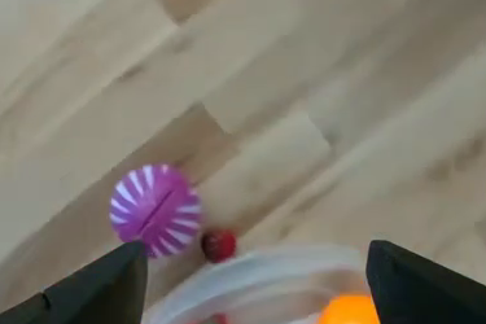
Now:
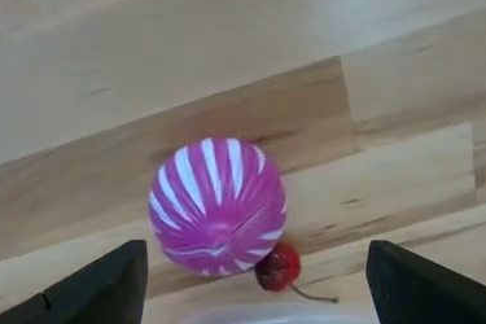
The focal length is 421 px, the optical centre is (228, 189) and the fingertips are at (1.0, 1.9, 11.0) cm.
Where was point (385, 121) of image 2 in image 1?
[246, 127]
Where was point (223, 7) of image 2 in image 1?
[123, 99]
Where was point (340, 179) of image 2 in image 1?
[237, 173]
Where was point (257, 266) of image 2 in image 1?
[201, 248]
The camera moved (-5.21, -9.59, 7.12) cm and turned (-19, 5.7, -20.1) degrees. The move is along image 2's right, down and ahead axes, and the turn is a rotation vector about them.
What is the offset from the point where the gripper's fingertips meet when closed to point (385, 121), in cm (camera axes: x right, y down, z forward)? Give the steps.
Same point in image 1: (246, 127)
Lens distortion: small
Corrected for the turn = (246, 127) rotated by (19, -5.7, 20.1) degrees = (253, -22)
Parallax in y = -22 - 121 = -143 px
Pixels from centre = -22 - 189 = -211 px
Depth = (focal length × move down - pixels from centre × move ahead) / parallax = (421 × (-9.59) - (-211) × 7.12) / (-143) = (-4037.39 - (-1502.32)) / (-143) = -2535.07 / (-143) = 17.7 cm
Right of the camera = (x - centre x) × depth / focal length = (385 - 228) × 17.7 / 421 = 6.6 cm
Down from the camera = (y - centre y) × depth / focal length = (121 - 189) × 17.7 / 421 = -2.9 cm
Offset = (right, down, depth) - fingertips = (6.6, -2.9, 17.7) - (1.0, 1.9, 11.0) = (5.6, -4.8, 6.7) cm
Between the fingers? no
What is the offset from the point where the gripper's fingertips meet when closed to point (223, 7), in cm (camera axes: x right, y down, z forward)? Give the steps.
Same point in image 1: (123, 99)
Lens distortion: small
Corrected for the turn = (123, 99) rotated by (19, -5.7, 20.1) degrees = (130, -115)
Parallax in y = -115 - 7 = -122 px
Pixels from centre = -115 - 189 = -304 px
Depth = (focal length × move down - pixels from centre × move ahead) / parallax = (421 × (-9.59) - (-304) × 7.12) / (-122) = (-4037.39 - (-2164.48)) / (-122) = -1872.91 / (-122) = 15.4 cm
Right of the camera = (x - centre x) × depth / focal length = (223 - 228) × 15.4 / 421 = -0.2 cm
Down from the camera = (y - centre y) × depth / focal length = (7 - 189) × 15.4 / 421 = -6.7 cm
Offset = (right, down, depth) - fingertips = (-0.2, -6.7, 15.4) - (1.0, 1.9, 11.0) = (-1.2, -8.6, 4.4) cm
Between the fingers? no
